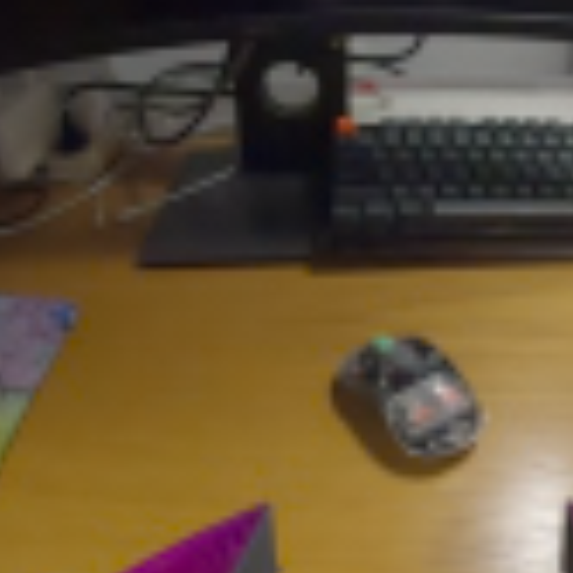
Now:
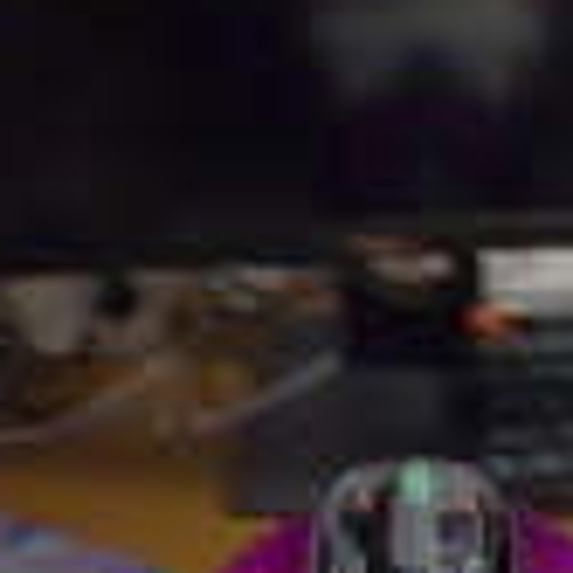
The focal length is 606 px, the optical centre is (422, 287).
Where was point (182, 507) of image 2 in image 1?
[105, 267]
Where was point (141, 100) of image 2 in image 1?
out of view
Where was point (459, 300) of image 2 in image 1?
[328, 115]
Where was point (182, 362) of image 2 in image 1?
[116, 182]
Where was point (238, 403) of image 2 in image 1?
[155, 200]
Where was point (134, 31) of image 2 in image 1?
out of view
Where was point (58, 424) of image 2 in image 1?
[13, 228]
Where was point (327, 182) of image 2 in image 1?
out of view
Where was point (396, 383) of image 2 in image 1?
[278, 183]
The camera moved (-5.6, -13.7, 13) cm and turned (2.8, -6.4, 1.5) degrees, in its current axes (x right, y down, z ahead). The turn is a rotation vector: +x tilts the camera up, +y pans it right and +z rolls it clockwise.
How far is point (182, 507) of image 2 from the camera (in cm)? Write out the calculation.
Same point in image 1: (105, 267)
Lens distortion: too large to triangulate
Depth ~ 37.0 cm
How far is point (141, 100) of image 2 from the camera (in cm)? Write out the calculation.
Same point in image 1: out of view, so can't triangulate
Depth ~ 23.3 cm
